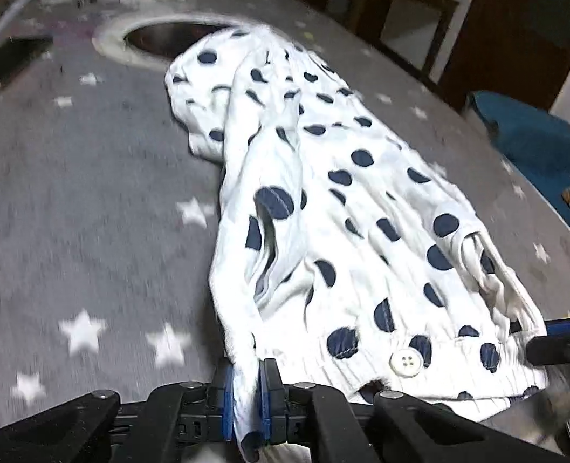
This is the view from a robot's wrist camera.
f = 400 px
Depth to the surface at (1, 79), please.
33.4 centimeters.
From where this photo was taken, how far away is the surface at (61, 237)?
21.5 centimeters.
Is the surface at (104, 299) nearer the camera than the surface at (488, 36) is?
Yes.
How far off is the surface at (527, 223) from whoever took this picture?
38.0 centimeters.
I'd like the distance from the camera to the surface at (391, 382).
18.0 centimeters.
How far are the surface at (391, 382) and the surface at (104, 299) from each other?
15.3 centimeters.
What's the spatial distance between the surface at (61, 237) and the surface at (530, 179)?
150.3 centimeters.
